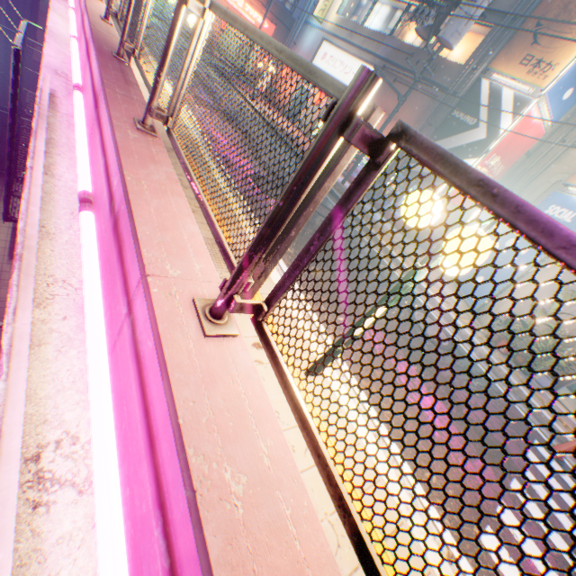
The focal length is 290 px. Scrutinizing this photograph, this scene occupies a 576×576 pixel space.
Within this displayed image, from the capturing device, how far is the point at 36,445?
143 cm

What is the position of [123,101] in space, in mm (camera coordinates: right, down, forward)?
(-1828, -2078, 3205)

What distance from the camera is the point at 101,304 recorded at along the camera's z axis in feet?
5.09

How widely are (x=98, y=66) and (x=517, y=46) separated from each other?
15361 millimetres

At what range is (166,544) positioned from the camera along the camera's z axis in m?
1.06

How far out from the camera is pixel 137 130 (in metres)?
2.84

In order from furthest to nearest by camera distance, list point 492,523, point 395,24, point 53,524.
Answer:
point 395,24
point 492,523
point 53,524

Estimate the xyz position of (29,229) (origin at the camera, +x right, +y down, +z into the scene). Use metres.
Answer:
(-1.84, -0.41, 2.04)

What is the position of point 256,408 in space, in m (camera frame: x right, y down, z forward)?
(-0.15, 0.57, 1.36)

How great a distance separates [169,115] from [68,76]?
3.41m

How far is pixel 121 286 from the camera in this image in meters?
1.87

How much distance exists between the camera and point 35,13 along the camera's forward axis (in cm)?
1950

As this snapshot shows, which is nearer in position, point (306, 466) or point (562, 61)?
point (306, 466)

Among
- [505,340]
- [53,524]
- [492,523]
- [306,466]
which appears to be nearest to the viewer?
[53,524]

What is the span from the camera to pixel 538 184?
13.4m

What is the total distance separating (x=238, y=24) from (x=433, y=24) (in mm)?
12797

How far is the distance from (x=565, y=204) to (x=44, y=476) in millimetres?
13050

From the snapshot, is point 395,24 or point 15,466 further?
point 395,24

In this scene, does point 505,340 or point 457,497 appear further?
point 505,340

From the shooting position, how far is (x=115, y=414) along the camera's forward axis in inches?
67.4

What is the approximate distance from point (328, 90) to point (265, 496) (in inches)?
69.1

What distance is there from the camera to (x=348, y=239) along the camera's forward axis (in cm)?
881

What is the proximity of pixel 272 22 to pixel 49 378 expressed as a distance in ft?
128
